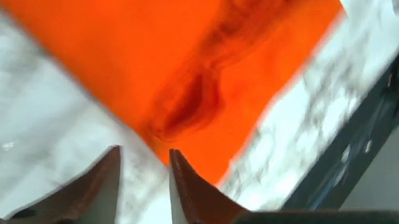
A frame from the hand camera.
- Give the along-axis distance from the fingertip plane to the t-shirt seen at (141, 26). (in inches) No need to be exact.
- 3 inches.
